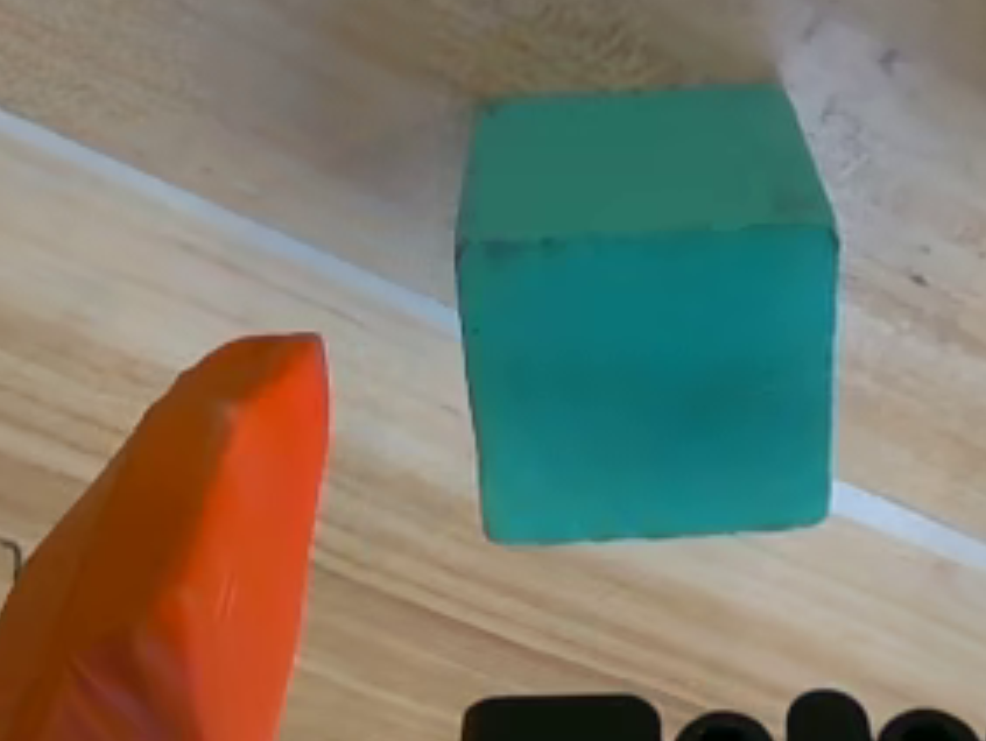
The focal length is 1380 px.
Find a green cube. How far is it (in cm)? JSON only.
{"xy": [645, 312], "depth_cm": 14.6}
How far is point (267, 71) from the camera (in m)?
0.174
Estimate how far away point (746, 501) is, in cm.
15.9
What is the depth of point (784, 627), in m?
0.223
